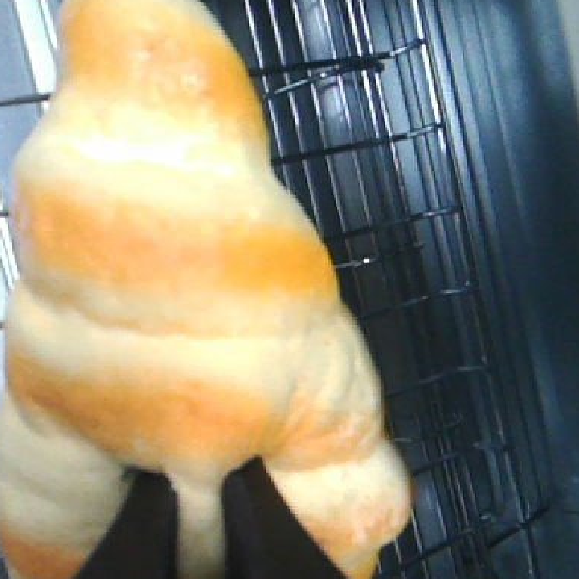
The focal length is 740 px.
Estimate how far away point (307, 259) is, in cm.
11.3
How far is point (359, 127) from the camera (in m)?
0.284
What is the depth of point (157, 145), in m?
0.109
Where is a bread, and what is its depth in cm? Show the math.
Location: (186, 342)
Endpoints: (7, 373), (330, 265)
Size in pixels = sqrt((330 - 7)^2 + (373 - 265)^2) = 341 px
Actual size ≈ 5.2 cm
Depth = focal length * actual size / size in pixels = 740 * 5.2 / 341 = 11.3 cm
